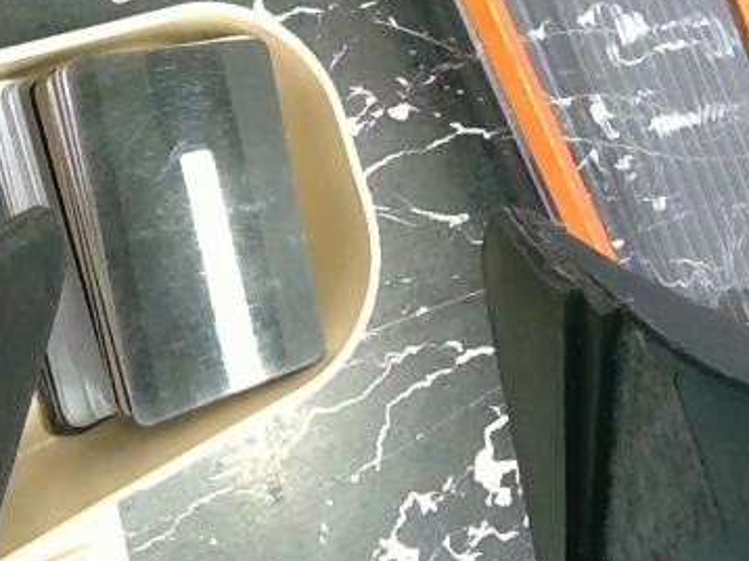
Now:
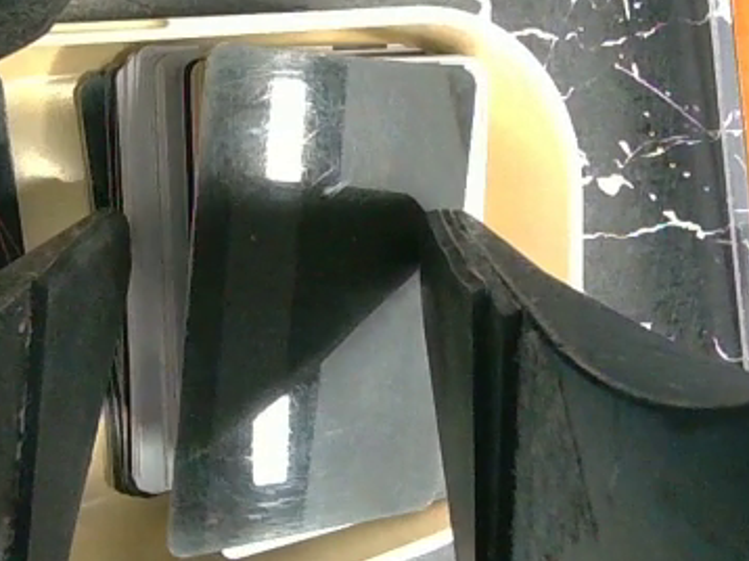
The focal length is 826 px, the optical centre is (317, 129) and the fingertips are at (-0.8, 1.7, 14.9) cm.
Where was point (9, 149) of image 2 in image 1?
out of view
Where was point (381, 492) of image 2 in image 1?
[281, 354]
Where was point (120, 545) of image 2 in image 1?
[67, 459]
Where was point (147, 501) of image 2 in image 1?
[83, 434]
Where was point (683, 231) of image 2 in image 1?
[471, 136]
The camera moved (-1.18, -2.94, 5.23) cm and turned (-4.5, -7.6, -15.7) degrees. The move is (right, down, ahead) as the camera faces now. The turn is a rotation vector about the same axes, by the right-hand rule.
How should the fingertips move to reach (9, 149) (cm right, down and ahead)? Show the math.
Match in image 1: out of view, so can't triangulate
Estimated depth ~ 14.6 cm
Right of the camera = (x - centre x) * depth / focal length = (9 - 317) * 14.6 / 826 = -5.4 cm
Down from the camera = (y - centre y) * depth / focal length = (149 - 129) * 14.6 / 826 = 0.4 cm
From the fingertips = (right, down, depth) - fingertips = (-5.4, 0.4, 14.6) - (-0.8, 1.7, 14.9) = (-4.6, -1.3, -0.3) cm
Would closing now pinch that exact spot? maybe
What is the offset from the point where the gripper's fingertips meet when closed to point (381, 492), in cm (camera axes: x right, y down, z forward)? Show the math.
Match in image 1: (281, 354)
Lens distortion: small
With the camera's turn undone = (281, 354) rotated by (4.5, 7.6, 15.7) degrees = (339, 283)
Disparity in y = 283 - 492 = -209 px
Pixels from centre = 283 - 129 = 154 px
Depth = (focal length * move down - pixels from centre * move ahead) / disparity = (826 * (-2.94) - 154 * 5.23) / (-209) = (-2428.44 - 805.42) / (-209) = -3233.86 / (-209) = 15.5 cm
Right of the camera = (x - centre x) * depth / focal length = (381 - 317) * 15.5 / 826 = 1.2 cm
Down from the camera = (y - centre y) * depth / focal length = (492 - 129) * 15.5 / 826 = 6.8 cm
From the fingertips = (right, down, depth) - fingertips = (1.2, 6.8, 15.5) - (-0.8, 1.7, 14.9) = (2.0, 5.1, 0.6) cm
Would closing now pinch that exact spot? no
